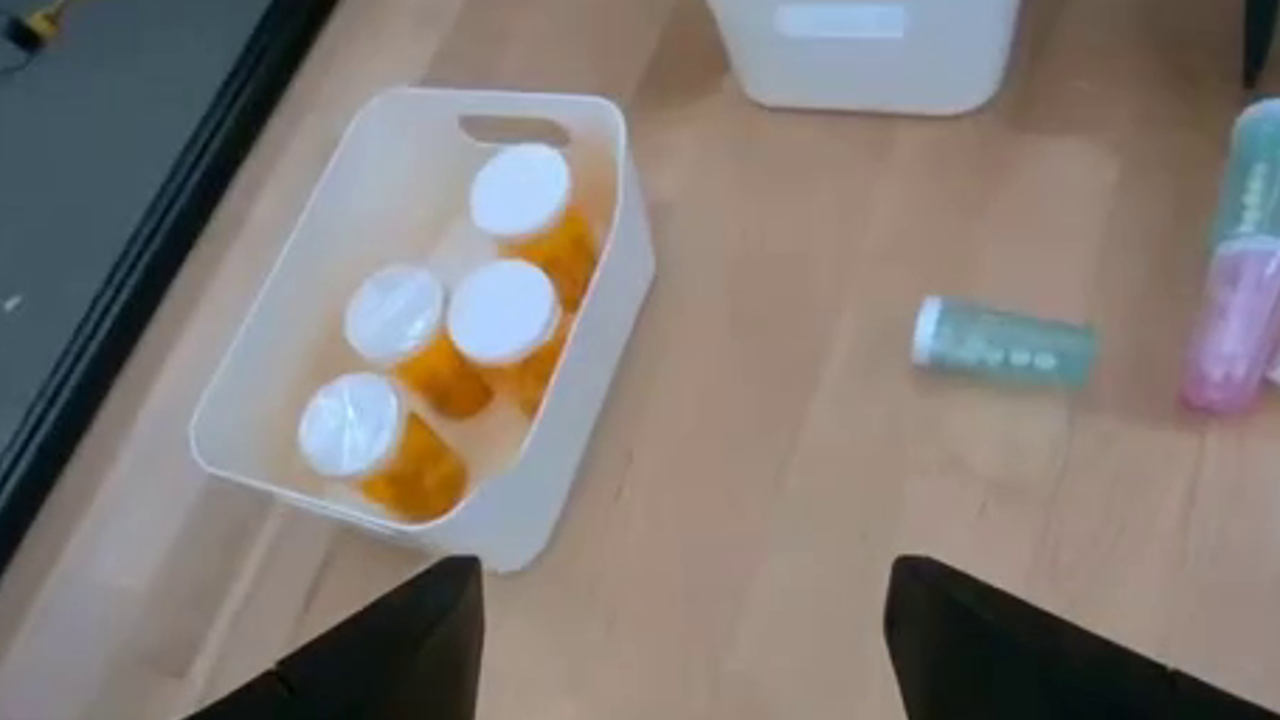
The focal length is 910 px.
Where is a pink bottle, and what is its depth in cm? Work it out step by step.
Pixel: (1253, 271)
Edge pixels: (1209, 412), (1264, 238)
Span in the image = √((1264 − 1209)² + (412 − 238)²) = 182 px
Real span ≈ 6.6 cm
Distance from the camera = focal length × real span ÷ span in the image = 910 × 6.6 ÷ 182 = 33.0 cm
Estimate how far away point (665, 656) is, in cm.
36.1
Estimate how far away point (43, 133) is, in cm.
226.2
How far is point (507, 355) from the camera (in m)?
0.360
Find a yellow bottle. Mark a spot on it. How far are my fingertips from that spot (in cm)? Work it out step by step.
Where the fingertips would meet: pixel (679, 610), depth ≈ 11.0 cm
Yellow bottle: pixel (398, 338), depth ≈ 37.6 cm
Forward = object depth − fingertip depth = 37.6 − 11.0 = 26.6 cm
Right of the fingertips ≈ -9.2 cm
Down from the fingertips ≈ -6.6 cm
Straight-line distance = √(forward² + right² + down²) = √(26.6² + (-9.2)² + (-6.6)²) = 28.9 cm
